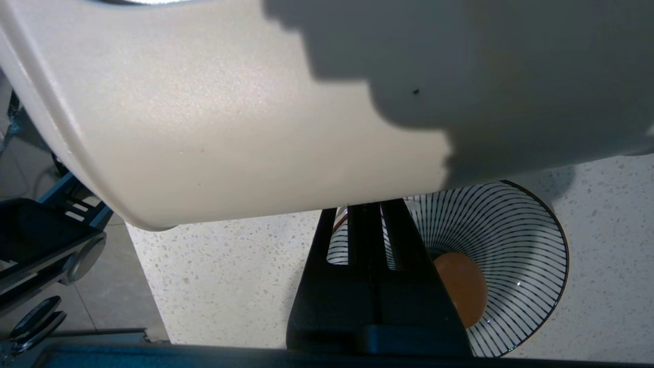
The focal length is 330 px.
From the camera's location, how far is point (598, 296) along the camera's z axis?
11.11 inches

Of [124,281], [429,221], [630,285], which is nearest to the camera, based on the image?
[429,221]

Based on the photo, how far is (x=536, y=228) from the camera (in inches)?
9.13

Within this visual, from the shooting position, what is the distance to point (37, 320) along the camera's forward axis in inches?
14.77

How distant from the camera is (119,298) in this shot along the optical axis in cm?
122.7

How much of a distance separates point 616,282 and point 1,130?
116.0 centimetres

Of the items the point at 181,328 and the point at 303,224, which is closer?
the point at 303,224

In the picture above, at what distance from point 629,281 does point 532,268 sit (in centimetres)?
10.6

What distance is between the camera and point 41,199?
27.34 inches

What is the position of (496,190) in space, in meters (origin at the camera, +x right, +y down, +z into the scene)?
(0.115, 0.004, 0.223)

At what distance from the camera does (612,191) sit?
24.3cm

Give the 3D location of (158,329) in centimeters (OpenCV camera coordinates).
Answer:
(-67.1, 57.2, 128.3)

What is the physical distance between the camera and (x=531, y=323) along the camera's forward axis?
0.254 m

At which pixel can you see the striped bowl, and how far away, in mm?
(516, 220), 236 mm

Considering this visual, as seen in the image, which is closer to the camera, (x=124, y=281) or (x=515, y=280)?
(x=515, y=280)

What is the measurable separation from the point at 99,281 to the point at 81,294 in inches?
3.66

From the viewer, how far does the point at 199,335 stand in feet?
0.973

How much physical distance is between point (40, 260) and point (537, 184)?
2.490 feet
